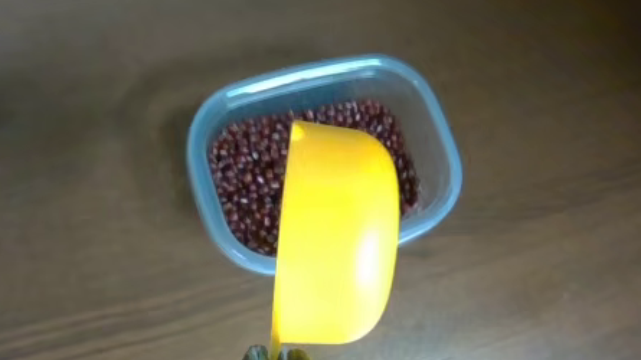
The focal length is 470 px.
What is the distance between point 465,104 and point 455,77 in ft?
0.084

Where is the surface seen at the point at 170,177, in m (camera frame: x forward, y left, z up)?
(0.326, 0.107, 0.001)

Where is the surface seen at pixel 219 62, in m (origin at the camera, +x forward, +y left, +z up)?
(0.361, 0.078, 0.091)

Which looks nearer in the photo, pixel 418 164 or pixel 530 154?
pixel 418 164

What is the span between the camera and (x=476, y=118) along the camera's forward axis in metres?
0.404

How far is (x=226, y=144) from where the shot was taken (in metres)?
0.289

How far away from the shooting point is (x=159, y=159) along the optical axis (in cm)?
32.8

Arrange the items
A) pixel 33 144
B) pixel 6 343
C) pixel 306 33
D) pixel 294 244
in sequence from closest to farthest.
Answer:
pixel 294 244, pixel 6 343, pixel 33 144, pixel 306 33

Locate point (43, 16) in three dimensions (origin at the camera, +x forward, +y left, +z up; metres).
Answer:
(0.336, 0.206, 0.122)

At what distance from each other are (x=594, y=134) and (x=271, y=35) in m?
0.294

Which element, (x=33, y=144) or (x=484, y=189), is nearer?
(x=33, y=144)

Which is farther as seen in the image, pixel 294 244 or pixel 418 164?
pixel 418 164

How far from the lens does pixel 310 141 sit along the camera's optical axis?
10.1cm

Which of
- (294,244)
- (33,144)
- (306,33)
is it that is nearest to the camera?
(294,244)

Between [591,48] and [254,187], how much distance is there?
1.181 feet

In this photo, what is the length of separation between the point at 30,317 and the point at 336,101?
24.5cm

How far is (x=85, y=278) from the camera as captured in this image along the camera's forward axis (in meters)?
0.294

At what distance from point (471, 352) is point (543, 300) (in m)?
0.075

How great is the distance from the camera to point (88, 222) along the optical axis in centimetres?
30.4

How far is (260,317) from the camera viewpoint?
1.035ft

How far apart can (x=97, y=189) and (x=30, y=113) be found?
0.073 meters

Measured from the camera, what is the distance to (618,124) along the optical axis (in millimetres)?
440

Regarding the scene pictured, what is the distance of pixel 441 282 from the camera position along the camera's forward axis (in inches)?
13.99
